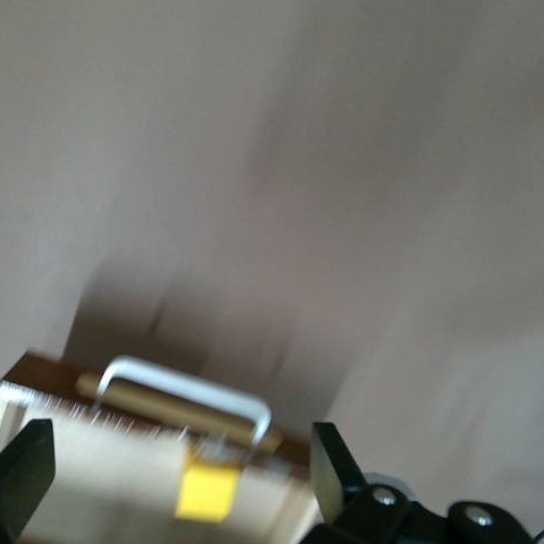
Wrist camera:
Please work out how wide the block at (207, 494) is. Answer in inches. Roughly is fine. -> 2 in
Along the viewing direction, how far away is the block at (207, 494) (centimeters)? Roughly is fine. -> 43 cm
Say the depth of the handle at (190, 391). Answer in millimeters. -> 430 mm
